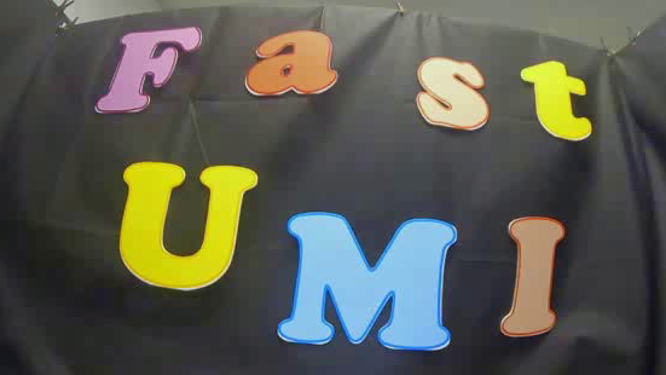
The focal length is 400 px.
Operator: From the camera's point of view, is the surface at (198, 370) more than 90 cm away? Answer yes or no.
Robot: no
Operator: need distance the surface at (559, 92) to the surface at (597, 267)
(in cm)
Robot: 53.8 cm
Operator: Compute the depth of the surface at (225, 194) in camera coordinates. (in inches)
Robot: 32.0 in
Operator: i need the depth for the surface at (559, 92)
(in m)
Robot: 0.928 m
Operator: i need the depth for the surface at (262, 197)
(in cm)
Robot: 81.3 cm
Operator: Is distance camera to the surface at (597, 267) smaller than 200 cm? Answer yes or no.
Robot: yes
